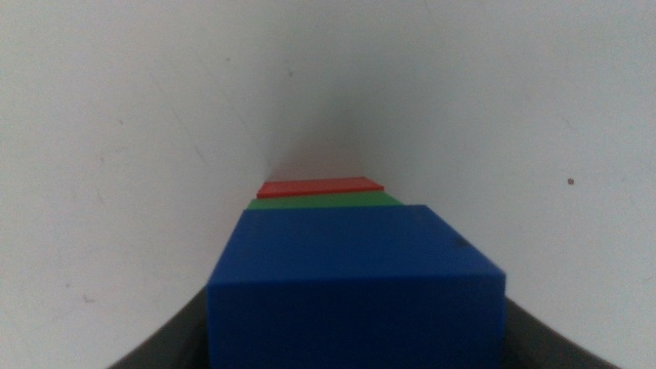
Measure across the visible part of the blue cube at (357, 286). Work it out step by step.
True size ≈ 5.7 cm
Opposite edges: (207, 288), (503, 286)
Apparent size = √((503 − 207)² + (288 − 286)²) = 296 px
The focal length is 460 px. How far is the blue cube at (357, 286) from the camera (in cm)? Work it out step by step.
Depth = focal length × true size / apparent size = 460 × 5.7 / 296 = 8.9 cm
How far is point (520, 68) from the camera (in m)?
0.228
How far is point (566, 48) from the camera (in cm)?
22.9
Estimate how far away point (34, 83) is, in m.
0.211
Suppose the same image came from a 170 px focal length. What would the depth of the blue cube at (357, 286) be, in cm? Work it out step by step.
Depth = focal length × true size / apparent size = 170 × 5.7 / 296 = 3.3 cm
